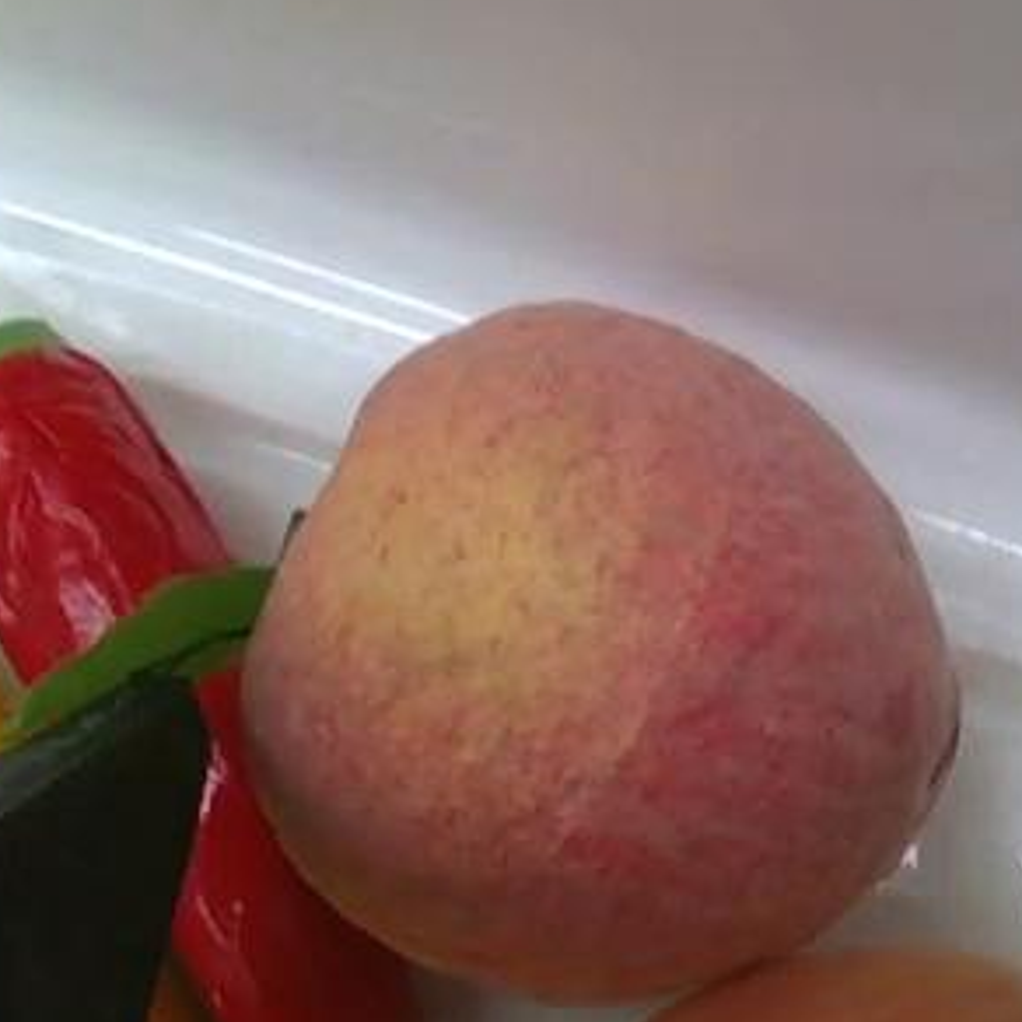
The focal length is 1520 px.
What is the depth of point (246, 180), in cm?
19.6
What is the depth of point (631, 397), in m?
0.139
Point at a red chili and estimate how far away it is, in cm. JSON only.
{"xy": [68, 512], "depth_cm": 17.0}
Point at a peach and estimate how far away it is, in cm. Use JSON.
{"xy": [607, 694], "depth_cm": 12.9}
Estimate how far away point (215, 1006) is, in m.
0.160
